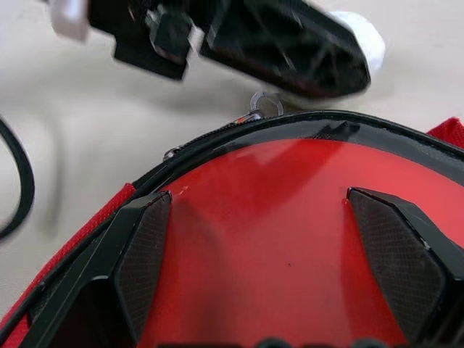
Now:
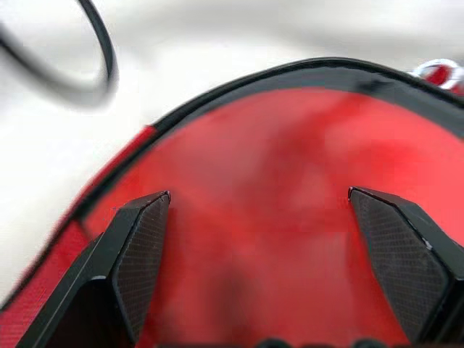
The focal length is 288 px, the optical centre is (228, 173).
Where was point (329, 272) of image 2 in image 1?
moved
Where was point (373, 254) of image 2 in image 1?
on the gripper
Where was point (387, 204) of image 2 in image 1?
on the gripper
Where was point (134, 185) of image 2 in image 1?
hidden
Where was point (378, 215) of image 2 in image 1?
on the gripper
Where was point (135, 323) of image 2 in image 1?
on the gripper
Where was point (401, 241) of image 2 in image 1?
on the gripper
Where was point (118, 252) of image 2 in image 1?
on the gripper
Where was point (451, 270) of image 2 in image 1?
on the gripper
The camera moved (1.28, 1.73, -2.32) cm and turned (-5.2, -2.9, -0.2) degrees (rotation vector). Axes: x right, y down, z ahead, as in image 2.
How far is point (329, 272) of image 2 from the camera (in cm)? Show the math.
Same point in image 1: it moved, so can't triangulate
Estimated depth ≈ 8.9 cm
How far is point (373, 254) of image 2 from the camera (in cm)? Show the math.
Same point in image 1: it moves with the camera, so can't triangulate
Estimated depth ≈ 8.8 cm
